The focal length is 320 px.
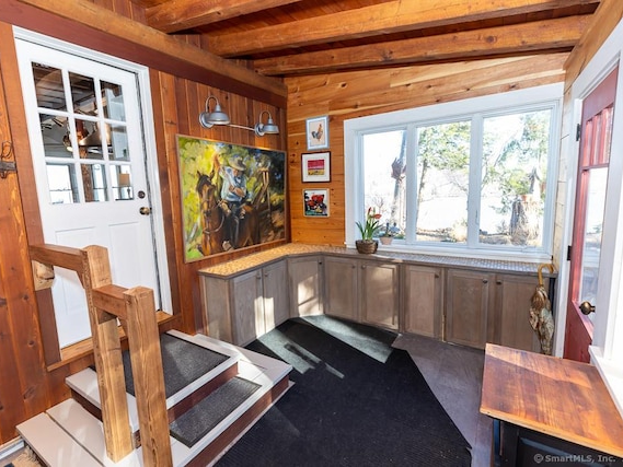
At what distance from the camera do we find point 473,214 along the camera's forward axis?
3.03m

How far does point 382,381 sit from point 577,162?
1.95 metres

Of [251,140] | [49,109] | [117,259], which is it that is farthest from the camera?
[251,140]

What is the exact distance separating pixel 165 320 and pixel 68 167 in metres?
1.31

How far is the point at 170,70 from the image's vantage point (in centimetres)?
248

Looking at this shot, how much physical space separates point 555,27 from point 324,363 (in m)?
2.91

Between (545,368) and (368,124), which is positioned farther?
(368,124)

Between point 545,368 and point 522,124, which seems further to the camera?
point 522,124

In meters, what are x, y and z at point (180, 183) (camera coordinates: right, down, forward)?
(-1.09, -0.42, 2.59)

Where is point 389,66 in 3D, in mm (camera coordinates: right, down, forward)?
(761, -1655, 3173)

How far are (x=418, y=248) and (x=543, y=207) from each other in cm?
109

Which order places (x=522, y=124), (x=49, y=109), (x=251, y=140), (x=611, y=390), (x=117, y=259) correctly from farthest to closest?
(x=251, y=140)
(x=522, y=124)
(x=117, y=259)
(x=49, y=109)
(x=611, y=390)

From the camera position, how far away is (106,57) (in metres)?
2.09

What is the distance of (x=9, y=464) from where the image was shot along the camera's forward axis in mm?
1639

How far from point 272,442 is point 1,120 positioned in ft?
7.55

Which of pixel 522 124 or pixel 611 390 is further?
pixel 522 124

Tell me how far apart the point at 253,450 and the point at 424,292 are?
1924 millimetres

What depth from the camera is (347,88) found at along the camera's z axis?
3437mm

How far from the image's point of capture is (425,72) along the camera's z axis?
3.04 metres

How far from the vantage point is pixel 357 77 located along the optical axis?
3371 mm

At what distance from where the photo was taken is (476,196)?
9.80 ft

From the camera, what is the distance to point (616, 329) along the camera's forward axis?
134 cm

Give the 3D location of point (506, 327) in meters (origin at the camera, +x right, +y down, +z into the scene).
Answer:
(1.58, 0.77, 2.66)
